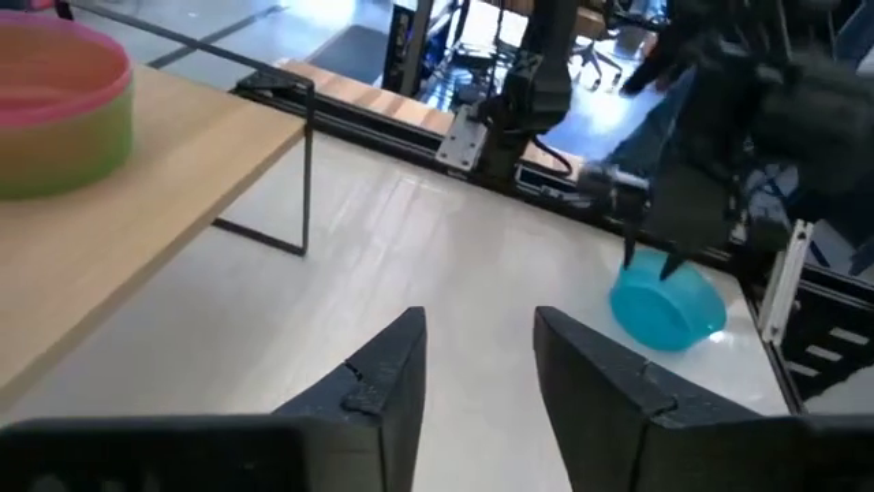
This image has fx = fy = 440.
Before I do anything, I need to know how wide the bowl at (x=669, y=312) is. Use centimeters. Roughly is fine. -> 10 cm
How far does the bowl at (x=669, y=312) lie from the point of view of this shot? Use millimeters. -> 455 mm
